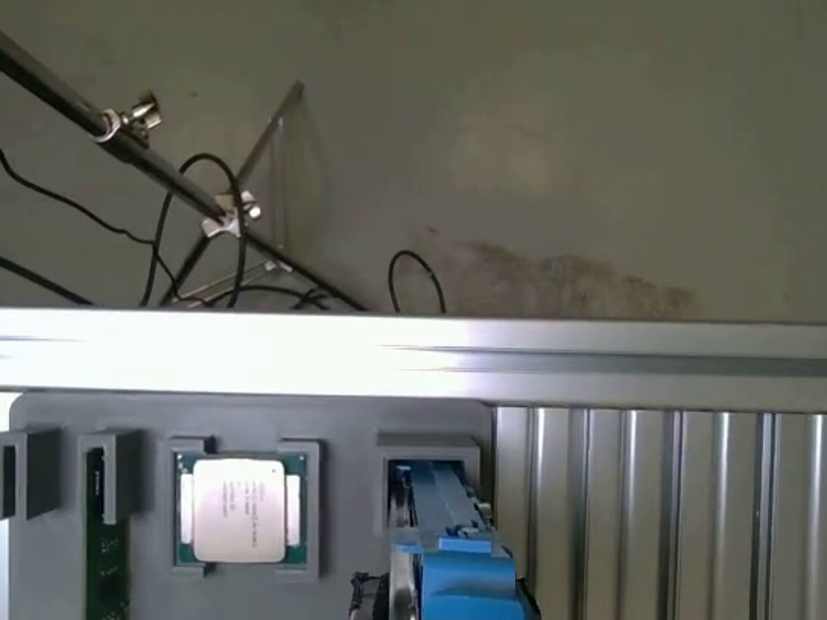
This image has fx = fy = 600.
the square silver CPU chip z distance from camera: 9 in
